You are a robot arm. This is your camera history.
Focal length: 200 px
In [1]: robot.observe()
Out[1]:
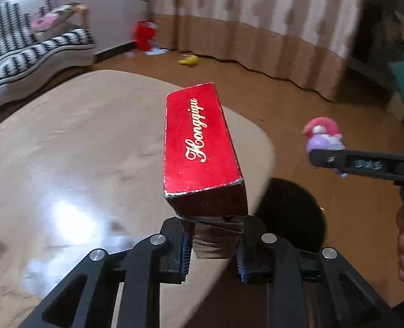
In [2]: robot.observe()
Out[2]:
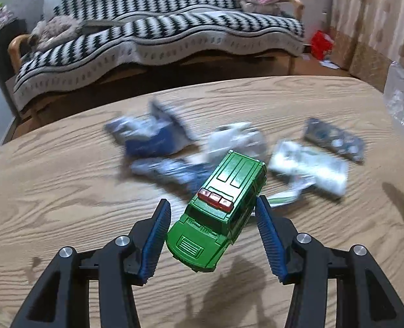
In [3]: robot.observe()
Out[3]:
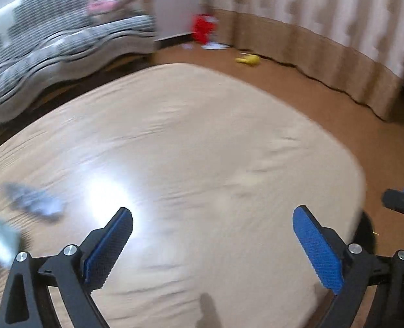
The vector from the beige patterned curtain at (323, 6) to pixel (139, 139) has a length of one thousand seven hundred thirty-two millimetres.
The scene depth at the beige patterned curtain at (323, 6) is nine hundred seventy-three millimetres.
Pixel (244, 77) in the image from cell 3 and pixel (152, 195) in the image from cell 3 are one thousand four hundred millimetres apart.
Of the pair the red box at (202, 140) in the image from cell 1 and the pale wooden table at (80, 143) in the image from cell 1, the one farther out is the pale wooden table.
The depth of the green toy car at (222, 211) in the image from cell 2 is one hundred one millimetres.
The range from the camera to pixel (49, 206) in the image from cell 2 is two hundred five millimetres.
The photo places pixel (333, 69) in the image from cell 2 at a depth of one thousand six hundred five millimetres.
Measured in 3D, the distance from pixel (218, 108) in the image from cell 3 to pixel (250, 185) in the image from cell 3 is one hundred sixty millimetres.
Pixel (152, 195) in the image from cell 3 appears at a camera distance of two hundred twenty millimetres.
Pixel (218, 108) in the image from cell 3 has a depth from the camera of three hundred thirty-one millimetres.
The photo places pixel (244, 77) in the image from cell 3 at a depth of one thousand three hundred eighty-four millimetres.
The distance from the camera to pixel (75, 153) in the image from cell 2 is two hundred sixty-five millimetres.
